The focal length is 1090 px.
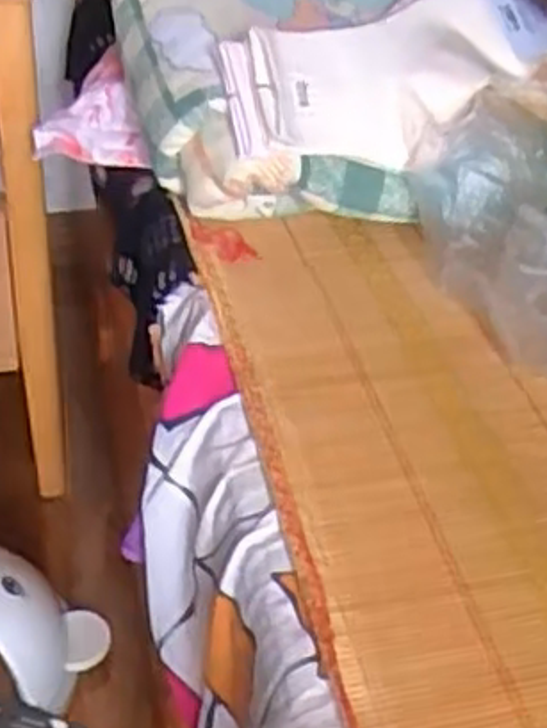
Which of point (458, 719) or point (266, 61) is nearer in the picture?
point (458, 719)

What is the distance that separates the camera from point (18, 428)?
1138 millimetres

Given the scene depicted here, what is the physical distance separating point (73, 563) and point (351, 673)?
26.05 inches

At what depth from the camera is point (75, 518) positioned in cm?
107.4

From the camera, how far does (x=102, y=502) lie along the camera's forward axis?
1082mm

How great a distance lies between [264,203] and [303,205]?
0.126ft

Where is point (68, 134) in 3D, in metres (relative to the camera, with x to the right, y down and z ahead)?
(-0.144, -0.162, 0.755)

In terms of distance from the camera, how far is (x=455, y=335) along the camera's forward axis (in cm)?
61.4

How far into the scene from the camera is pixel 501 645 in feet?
1.496

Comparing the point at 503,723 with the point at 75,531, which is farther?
the point at 75,531

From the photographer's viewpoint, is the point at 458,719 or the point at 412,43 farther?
the point at 412,43

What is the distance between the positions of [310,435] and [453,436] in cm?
7.1

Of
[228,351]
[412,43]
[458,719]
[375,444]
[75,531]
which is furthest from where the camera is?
[75,531]

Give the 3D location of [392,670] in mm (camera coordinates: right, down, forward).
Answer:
(47, 119, 443)

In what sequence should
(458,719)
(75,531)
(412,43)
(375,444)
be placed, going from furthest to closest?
1. (75,531)
2. (412,43)
3. (375,444)
4. (458,719)

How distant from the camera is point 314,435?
54.5cm

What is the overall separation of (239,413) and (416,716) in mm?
184

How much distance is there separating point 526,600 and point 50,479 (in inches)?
25.82

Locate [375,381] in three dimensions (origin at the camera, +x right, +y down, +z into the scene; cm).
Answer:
(5.4, 0.9, 58.1)

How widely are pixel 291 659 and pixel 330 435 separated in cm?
12.6

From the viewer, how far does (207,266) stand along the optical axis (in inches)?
25.92

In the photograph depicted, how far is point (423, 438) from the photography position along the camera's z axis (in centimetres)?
54.8

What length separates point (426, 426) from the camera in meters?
0.557
